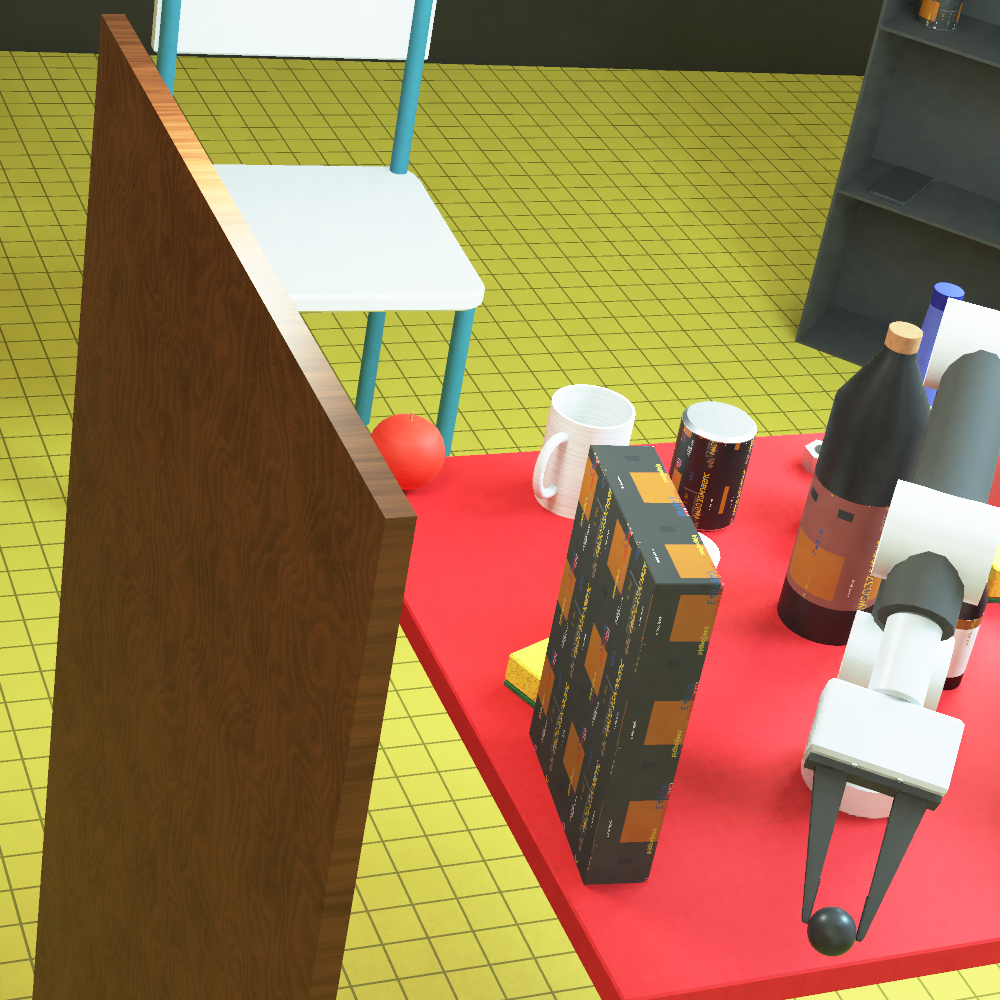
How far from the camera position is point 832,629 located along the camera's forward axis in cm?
211.8

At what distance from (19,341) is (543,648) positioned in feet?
6.879

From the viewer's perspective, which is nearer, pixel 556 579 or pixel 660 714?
pixel 660 714

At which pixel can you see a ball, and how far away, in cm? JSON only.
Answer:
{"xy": [831, 931], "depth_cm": 158.7}

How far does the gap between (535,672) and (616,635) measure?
0.249 meters

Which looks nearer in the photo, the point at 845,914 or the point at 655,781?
the point at 845,914

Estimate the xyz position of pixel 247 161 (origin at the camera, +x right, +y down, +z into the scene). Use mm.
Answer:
(-506, -678, 4604)

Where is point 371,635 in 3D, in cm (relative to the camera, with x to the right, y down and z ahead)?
(-7.8, 8.2, 139.4)

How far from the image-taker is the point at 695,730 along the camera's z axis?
1986mm

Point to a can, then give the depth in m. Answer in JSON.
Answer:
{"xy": [712, 462], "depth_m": 2.210}

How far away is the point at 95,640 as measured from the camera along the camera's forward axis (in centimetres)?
210.6

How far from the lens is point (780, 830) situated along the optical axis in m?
1.890

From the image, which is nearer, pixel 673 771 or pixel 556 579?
pixel 673 771

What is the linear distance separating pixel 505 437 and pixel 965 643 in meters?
1.852

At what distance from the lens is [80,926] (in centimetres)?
225.8

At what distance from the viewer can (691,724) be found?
6.536 feet

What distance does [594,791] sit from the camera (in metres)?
1.771

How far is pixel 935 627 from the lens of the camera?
1689mm

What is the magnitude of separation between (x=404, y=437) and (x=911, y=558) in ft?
2.092
